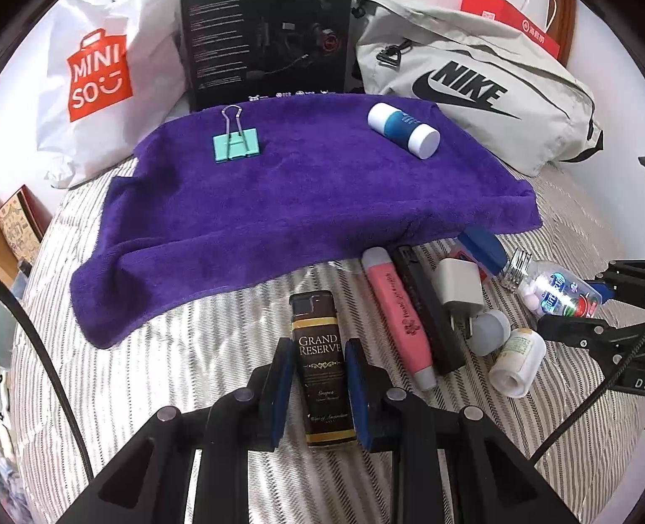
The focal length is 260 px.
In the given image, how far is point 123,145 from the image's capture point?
21.8 centimetres

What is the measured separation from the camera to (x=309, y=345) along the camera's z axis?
11.5 centimetres

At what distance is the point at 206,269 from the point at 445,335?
13.2 centimetres

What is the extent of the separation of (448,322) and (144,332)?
17.7 centimetres

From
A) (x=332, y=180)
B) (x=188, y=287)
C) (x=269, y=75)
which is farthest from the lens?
(x=269, y=75)

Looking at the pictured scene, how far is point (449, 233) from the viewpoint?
0.548 ft

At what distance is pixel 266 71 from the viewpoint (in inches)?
10.31

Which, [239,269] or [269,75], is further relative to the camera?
[269,75]

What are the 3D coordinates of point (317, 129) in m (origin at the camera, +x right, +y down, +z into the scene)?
(-0.005, -0.147, 0.257)

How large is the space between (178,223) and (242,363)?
11.6cm

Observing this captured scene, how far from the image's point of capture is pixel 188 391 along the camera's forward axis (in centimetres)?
11.0

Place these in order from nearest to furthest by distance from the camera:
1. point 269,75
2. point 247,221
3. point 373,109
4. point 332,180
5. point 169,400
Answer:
point 169,400 → point 247,221 → point 332,180 → point 373,109 → point 269,75

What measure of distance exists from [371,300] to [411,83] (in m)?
0.300

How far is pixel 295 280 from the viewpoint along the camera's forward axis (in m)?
0.152

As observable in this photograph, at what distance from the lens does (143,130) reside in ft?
0.742

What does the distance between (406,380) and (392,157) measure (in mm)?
201

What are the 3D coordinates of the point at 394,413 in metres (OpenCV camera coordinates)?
(0.023, 0.047, 0.068)

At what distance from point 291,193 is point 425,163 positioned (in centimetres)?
14.0

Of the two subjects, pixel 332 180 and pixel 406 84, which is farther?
pixel 406 84

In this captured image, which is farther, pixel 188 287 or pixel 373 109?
pixel 373 109

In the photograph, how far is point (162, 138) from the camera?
207 millimetres

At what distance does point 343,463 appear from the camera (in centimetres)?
9.4

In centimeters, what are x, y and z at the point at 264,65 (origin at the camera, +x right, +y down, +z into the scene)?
(-7.2, -25.5, 25.5)
